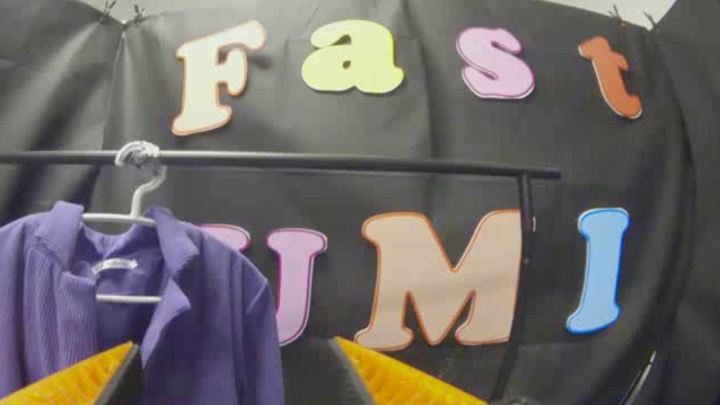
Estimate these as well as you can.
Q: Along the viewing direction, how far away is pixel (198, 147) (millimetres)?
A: 772 millimetres, roughly.
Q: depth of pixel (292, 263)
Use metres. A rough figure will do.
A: Maybe 0.69 metres.
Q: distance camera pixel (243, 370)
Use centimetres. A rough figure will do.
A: About 42 centimetres.
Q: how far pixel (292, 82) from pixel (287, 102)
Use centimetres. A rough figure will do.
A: 6 centimetres or so.
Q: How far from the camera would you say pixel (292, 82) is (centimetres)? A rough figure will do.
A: The camera is 81 centimetres from pixel (292, 82).
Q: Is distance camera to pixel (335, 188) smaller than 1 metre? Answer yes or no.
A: yes
